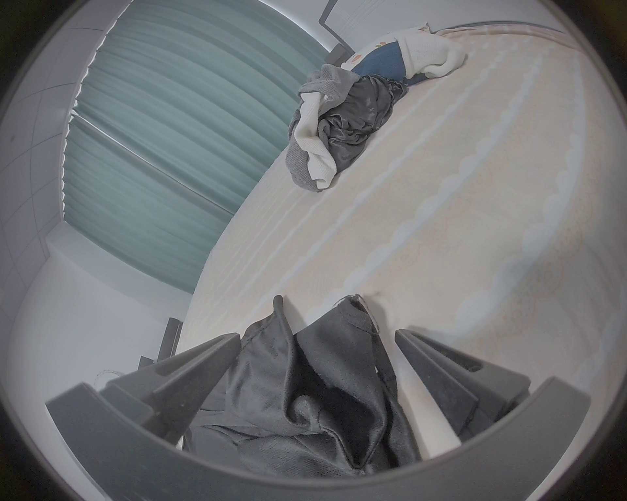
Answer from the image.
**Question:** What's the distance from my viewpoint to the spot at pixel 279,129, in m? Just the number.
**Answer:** 1.236

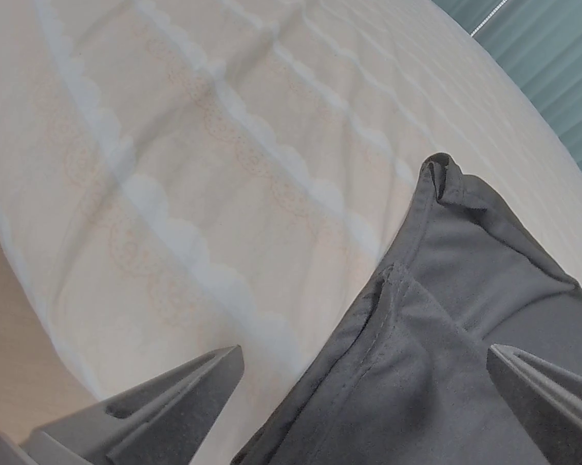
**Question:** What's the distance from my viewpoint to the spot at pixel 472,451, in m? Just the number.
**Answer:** 0.096

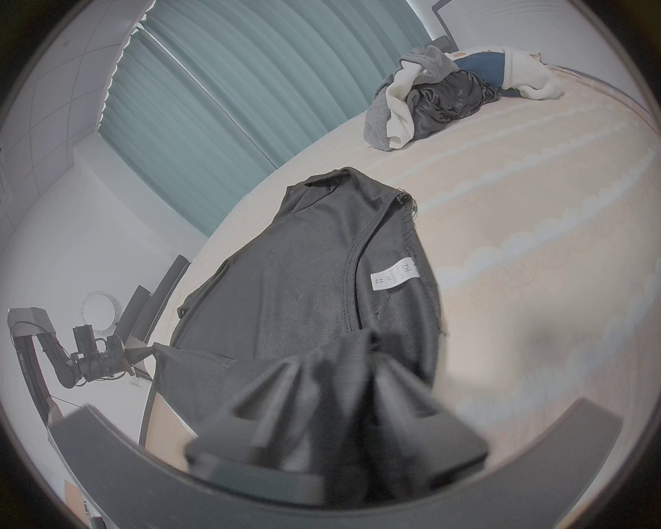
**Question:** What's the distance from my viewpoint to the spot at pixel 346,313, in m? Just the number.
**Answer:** 0.129

